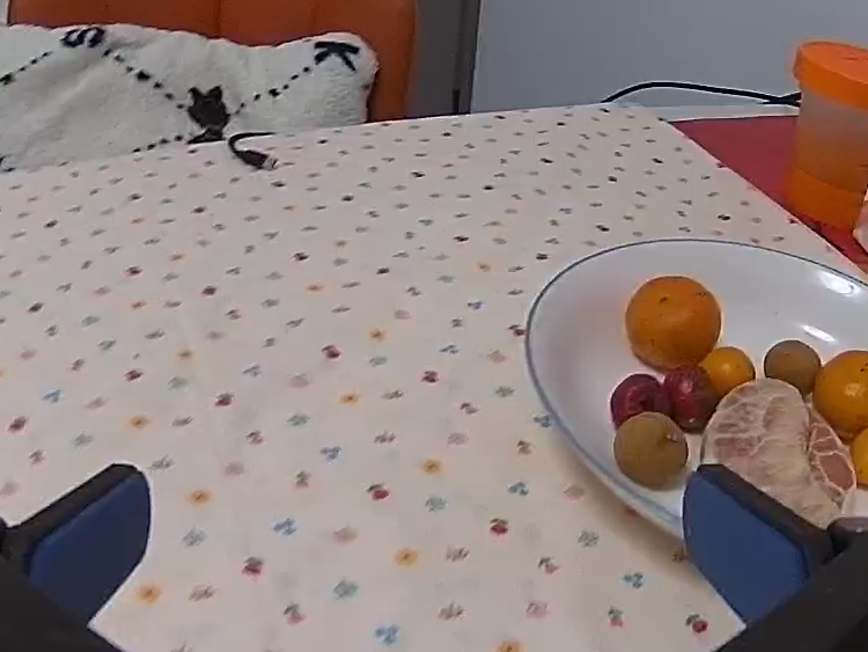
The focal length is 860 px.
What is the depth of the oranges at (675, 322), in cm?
38.9
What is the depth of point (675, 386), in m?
0.337
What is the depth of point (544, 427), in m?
0.351
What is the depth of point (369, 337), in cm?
39.6
